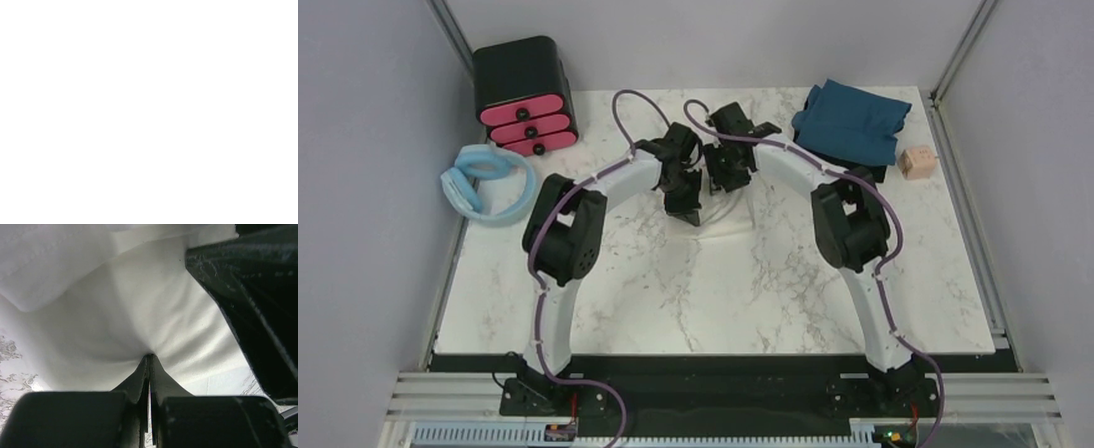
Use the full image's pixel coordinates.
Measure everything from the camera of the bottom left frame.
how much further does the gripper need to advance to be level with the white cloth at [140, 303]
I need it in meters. roughly 0.008 m
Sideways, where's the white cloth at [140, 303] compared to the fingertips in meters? left 0.005 m
